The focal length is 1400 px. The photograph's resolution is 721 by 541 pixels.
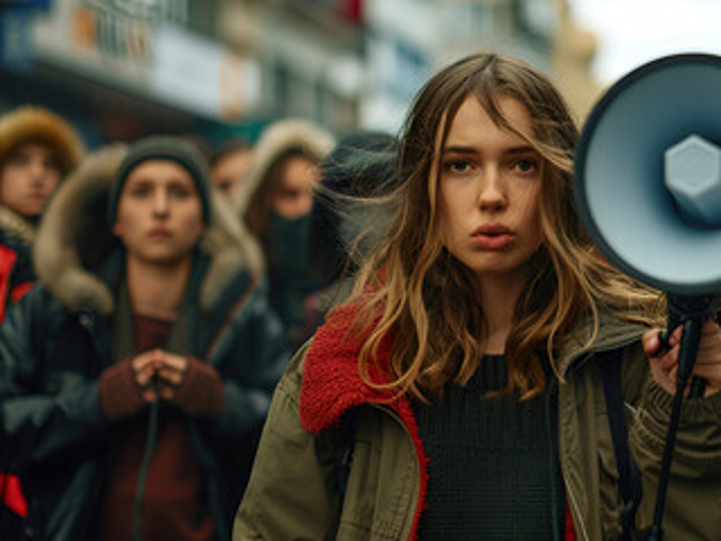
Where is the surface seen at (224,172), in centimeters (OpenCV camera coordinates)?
(-73, -53, 768)

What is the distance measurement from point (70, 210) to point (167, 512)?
50.2 inches

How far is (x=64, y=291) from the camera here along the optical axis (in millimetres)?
4781

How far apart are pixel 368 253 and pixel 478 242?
420 mm

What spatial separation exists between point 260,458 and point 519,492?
1.64ft

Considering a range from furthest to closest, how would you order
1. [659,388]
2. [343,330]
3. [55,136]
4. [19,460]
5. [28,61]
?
[28,61], [55,136], [19,460], [343,330], [659,388]

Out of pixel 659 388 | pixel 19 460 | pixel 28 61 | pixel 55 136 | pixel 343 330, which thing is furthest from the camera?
pixel 28 61

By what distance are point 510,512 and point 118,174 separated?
9.57ft

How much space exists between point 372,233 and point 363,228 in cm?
5

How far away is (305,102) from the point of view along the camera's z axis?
108 feet

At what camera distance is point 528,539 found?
2.52 meters

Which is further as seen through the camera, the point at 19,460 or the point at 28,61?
the point at 28,61

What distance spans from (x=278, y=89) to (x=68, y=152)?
80.8 ft

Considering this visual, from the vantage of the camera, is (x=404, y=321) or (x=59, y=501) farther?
(x=59, y=501)

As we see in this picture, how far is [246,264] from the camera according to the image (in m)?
5.09

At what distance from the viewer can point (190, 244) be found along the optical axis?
505cm

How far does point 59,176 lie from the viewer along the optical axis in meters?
6.65

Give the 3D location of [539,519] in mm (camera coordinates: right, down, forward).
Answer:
(325, 452, 2524)

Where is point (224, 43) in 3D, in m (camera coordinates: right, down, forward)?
(-2.52, -4.22, 26.36)

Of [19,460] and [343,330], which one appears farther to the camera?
[19,460]

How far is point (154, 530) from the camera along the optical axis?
4.53 metres

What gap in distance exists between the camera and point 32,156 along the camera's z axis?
6.60 m

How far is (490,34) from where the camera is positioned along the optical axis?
55.7 m
